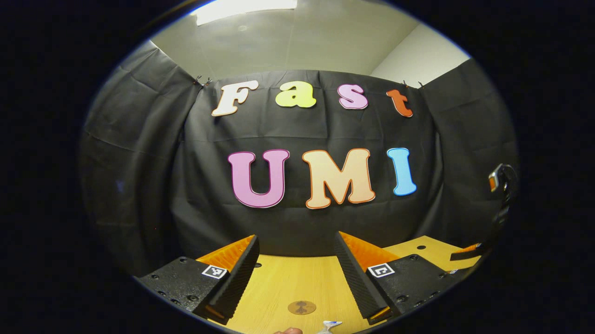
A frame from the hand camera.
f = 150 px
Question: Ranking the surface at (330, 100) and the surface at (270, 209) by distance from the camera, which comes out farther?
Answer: surface at (330, 100)

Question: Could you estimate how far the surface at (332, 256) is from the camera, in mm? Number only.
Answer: 615

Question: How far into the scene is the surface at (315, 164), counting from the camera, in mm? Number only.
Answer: 674

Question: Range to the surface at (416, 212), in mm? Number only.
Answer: 586

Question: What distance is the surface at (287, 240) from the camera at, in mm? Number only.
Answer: 649

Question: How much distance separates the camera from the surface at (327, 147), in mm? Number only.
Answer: 703

